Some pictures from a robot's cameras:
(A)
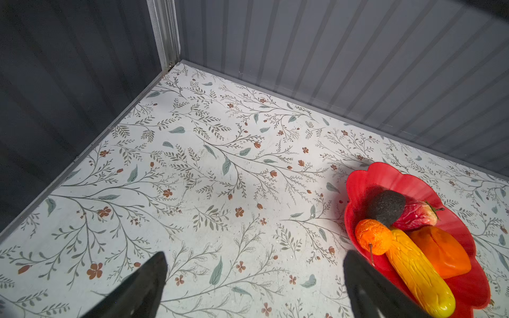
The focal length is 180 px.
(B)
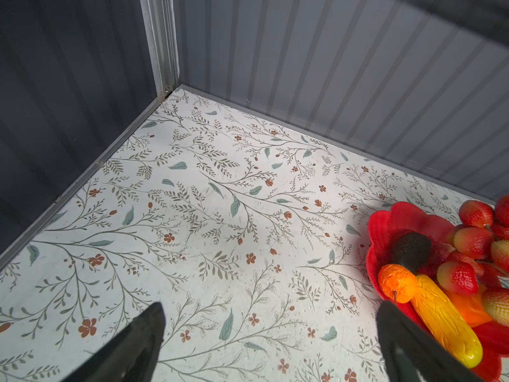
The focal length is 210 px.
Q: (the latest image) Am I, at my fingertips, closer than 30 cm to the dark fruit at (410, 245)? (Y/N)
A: N
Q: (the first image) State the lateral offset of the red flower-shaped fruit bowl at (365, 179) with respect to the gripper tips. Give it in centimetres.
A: 23.2 cm right
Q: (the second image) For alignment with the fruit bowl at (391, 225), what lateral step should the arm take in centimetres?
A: 23.5 cm right
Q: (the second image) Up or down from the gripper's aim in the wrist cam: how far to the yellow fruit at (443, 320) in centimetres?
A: 20.7 cm down
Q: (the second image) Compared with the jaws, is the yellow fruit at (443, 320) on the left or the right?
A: right
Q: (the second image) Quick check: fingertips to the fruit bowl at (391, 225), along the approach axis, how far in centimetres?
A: approx. 27.2 cm
